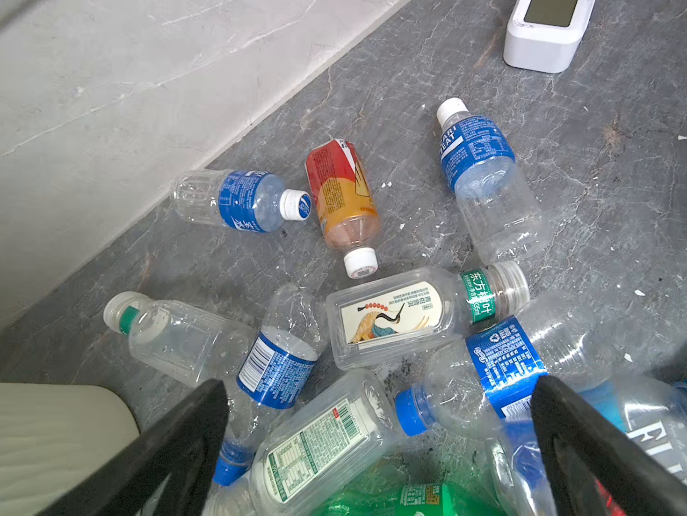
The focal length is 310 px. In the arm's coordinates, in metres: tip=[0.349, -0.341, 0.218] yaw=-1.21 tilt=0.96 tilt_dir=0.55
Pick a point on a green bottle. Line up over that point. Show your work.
Green bottle: at (438, 499)
Where the gripper would land: (433, 395)
Offset right in the picture ≈ -0.002 m
Offset up in the picture ≈ -0.056 m
Picture right, in the arm's axes = (cos(yaw), sin(yaw)) = (cos(-1.21), sin(-1.21)) = (0.353, -0.936)
Picture up, in the arm's axes = (-sin(yaw), cos(yaw)) = (0.936, 0.353)
Move = offset right * picture right + offset up * picture up = -0.002 * (0.353, -0.936) + (-0.056) * (0.936, 0.353) = (-0.053, -0.018) m
Goal = tip + move = (0.349, -0.341) + (-0.053, -0.018) = (0.296, -0.359) m
Distance to move = sqrt((-0.053)^2 + (-0.018)^2) = 0.056 m
Lined up before the move (within 0.02 m)? 0.056 >= 0.02, so no
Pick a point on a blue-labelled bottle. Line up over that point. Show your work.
Blue-labelled bottle: at (245, 201)
Where the gripper would land: (433, 395)
Offset right in the picture ≈ -0.177 m
Offset up in the picture ≈ 0.169 m
Picture right, in the arm's axes = (cos(yaw), sin(yaw)) = (cos(-1.21), sin(-1.21)) = (0.353, -0.936)
Picture up, in the arm's axes = (-sin(yaw), cos(yaw)) = (0.936, 0.353)
Move = offset right * picture right + offset up * picture up = -0.177 * (0.353, -0.936) + 0.169 * (0.936, 0.353) = (0.096, 0.225) m
Goal = tip + move = (0.349, -0.341) + (0.096, 0.225) = (0.445, -0.116) m
Distance to move = sqrt(0.096^2 + 0.225^2) = 0.245 m
Lined up before the move (within 0.02 m)? 0.245 >= 0.02, so no
